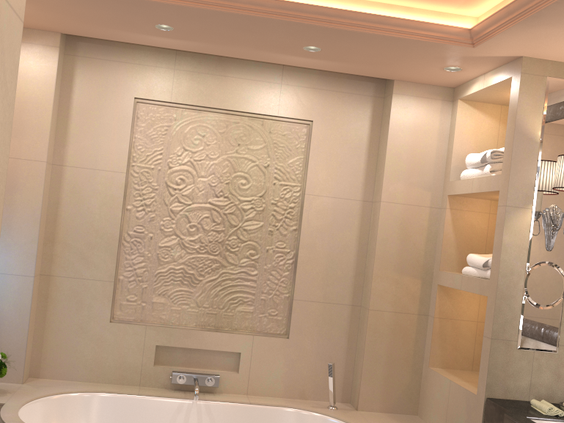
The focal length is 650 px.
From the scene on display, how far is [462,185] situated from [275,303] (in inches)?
50.3

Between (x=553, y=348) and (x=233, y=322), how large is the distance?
1.74 metres

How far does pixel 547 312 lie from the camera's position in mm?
3200

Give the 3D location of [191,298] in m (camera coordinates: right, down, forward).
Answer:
(-0.54, 0.52, 3.85)

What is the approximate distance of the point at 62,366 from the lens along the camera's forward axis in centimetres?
369

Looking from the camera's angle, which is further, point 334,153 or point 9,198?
point 334,153

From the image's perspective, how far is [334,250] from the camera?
13.0 ft

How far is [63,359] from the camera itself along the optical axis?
369 centimetres

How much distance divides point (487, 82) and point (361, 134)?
31.3 inches

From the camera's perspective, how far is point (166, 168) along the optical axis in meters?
3.83

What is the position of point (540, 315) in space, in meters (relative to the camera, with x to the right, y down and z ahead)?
(1.25, 0.50, 3.20)

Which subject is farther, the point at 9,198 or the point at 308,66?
the point at 308,66

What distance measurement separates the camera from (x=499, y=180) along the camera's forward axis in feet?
10.7

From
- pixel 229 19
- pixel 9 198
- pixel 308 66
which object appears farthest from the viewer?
pixel 308 66

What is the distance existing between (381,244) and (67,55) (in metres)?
2.13

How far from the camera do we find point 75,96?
3.72m

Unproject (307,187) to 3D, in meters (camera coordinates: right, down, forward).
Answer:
(0.15, -0.15, 3.95)

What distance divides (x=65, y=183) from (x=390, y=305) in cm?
203

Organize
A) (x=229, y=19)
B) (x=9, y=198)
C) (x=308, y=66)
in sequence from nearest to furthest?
1. (x=229, y=19)
2. (x=9, y=198)
3. (x=308, y=66)

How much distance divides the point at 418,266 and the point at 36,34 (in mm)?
2547

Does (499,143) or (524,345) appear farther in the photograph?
(499,143)

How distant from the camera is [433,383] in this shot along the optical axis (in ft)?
12.2

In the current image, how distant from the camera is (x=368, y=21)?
304cm
